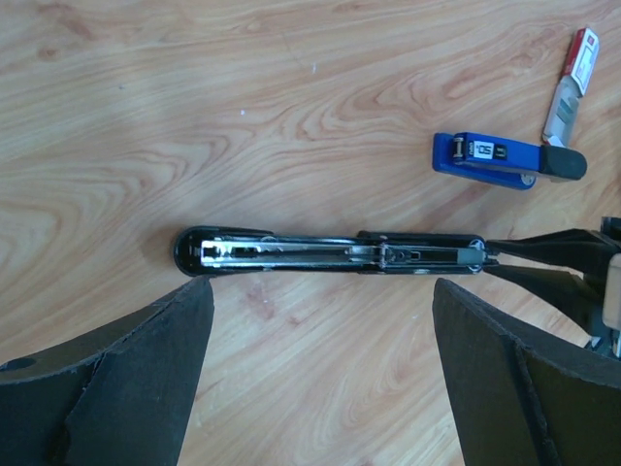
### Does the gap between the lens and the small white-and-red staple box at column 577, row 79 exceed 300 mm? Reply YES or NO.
YES.

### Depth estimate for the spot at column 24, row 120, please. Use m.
0.203 m.

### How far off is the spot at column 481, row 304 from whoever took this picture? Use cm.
11.4 cm.

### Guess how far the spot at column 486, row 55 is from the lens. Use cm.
39.0 cm.

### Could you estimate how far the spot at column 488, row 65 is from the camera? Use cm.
39.3 cm.

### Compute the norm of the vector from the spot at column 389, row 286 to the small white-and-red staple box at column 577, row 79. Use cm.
34.4 cm.

